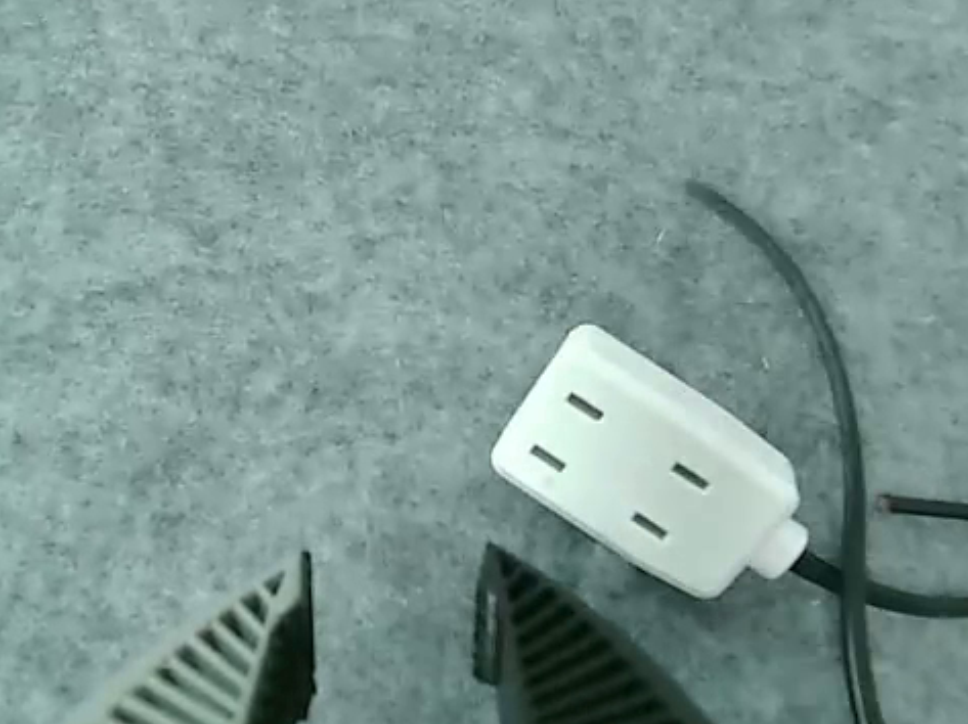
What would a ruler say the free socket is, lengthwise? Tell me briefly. Looks like 6 centimetres.
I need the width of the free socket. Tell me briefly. I'd estimate 3 centimetres.
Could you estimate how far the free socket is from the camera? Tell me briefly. Around 16 centimetres.
